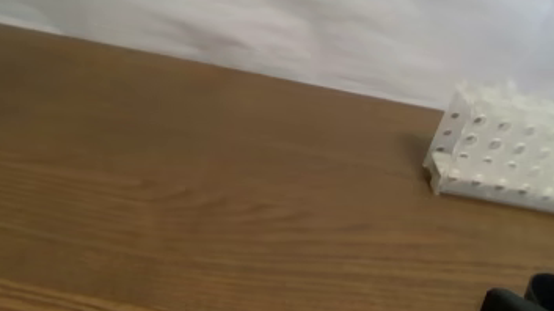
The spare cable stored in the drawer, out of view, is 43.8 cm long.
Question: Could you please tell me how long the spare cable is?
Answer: 43.8 cm

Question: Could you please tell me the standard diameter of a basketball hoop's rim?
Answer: 18 inches (about 46 cm)

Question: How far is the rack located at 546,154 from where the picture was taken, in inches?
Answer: ~18.9in

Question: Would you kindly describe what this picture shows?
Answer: A brown wood-grain surface with a white, hole-covered rack at the right, a white backdrop behind it, and a bit of something black in the bottom right corner.

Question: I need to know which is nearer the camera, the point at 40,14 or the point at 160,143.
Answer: The point at 160,143

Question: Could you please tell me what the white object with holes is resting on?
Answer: A brown wooden surface

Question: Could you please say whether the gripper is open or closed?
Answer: It isn't possible to tell, as only a small black part shows at the bottom right corner.

